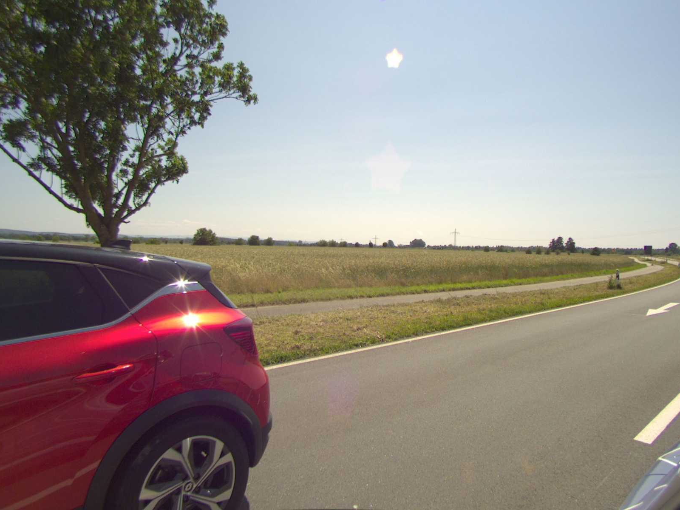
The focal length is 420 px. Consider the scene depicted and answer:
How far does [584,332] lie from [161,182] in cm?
1191

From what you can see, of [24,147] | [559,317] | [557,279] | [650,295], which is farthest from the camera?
[557,279]

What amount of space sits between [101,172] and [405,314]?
29.5 ft

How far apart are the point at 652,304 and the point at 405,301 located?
7991 mm

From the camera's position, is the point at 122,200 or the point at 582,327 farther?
the point at 122,200

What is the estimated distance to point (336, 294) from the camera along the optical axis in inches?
631

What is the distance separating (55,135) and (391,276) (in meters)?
14.7

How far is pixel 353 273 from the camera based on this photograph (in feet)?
67.0

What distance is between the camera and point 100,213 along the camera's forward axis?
12.6m

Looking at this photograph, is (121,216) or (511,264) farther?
(511,264)

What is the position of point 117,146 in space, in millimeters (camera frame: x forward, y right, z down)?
(10969, -5834, -2744)

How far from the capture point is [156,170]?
1288cm

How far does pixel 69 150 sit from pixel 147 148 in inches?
80.0

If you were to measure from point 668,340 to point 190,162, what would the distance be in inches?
514

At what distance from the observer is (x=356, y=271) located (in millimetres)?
20579

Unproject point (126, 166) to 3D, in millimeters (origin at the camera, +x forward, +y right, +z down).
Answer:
(13130, -6715, -2662)

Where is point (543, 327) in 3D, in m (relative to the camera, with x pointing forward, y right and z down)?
(9.07, 4.33, 1.49)

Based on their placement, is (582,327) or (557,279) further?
(557,279)

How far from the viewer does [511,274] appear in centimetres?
2852

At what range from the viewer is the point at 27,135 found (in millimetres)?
12913

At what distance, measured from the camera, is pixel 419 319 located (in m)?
9.82

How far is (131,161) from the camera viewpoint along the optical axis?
13.4 meters

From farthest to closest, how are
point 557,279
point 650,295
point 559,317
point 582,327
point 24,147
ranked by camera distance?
point 557,279 > point 650,295 > point 24,147 > point 559,317 > point 582,327
